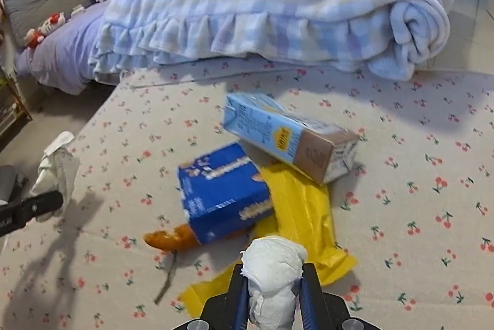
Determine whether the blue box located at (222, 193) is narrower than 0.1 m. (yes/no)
Yes.
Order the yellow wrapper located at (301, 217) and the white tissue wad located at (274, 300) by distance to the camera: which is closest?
The white tissue wad.
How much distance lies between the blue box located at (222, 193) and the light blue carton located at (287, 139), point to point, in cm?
The distance is about 6.9 cm.
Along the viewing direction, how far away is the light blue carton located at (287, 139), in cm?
About 21.9 cm.
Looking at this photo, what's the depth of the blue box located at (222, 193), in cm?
I'd estimate 18.9 cm.
